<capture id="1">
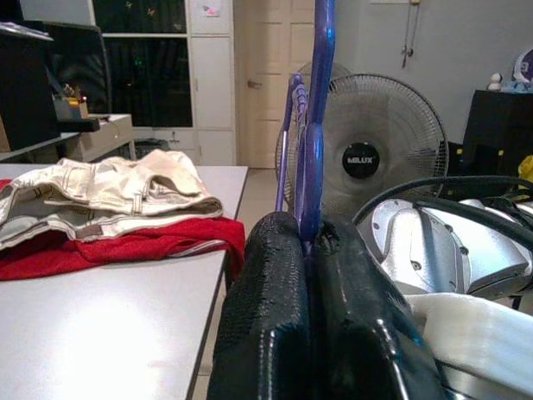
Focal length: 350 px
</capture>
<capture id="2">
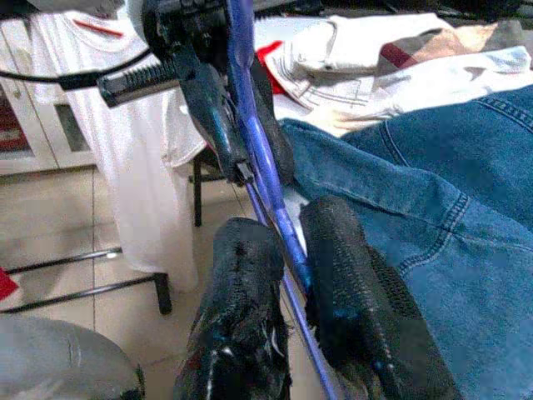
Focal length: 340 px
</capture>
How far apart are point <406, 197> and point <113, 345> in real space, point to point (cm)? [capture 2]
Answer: 46.2 cm
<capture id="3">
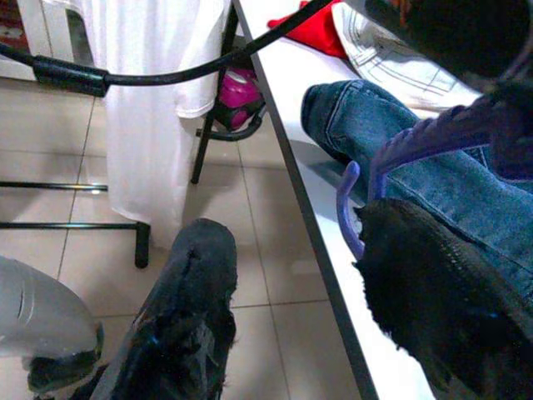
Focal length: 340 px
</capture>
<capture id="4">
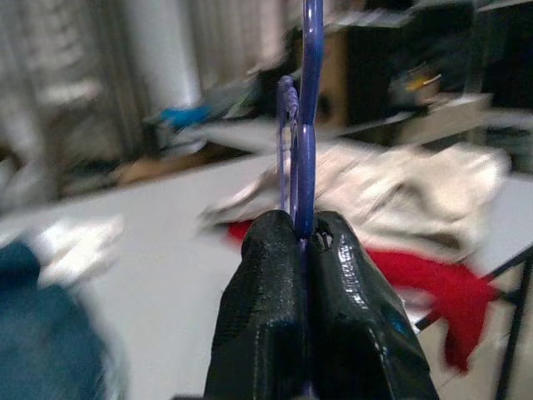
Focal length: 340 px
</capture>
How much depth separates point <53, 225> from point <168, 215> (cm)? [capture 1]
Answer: 10.2 cm
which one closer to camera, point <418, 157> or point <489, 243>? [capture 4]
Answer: Point <489, 243>
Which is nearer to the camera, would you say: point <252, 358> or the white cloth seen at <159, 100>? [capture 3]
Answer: The white cloth seen at <159, 100>
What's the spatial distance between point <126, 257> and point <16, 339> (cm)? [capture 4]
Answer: 21.0 cm
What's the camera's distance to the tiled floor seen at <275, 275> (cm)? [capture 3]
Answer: 105.5 cm
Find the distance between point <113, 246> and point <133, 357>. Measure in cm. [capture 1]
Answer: 21.2 cm
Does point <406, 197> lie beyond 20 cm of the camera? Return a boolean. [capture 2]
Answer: True
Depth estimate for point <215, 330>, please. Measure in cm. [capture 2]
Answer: 5.9 cm
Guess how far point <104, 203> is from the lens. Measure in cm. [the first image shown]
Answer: 56.2 cm
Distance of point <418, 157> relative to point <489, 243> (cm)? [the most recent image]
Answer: 21.8 cm
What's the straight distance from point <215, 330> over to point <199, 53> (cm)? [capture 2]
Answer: 13.6 cm
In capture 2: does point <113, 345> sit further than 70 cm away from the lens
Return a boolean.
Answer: False
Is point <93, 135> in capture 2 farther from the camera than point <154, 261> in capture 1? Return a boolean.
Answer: True
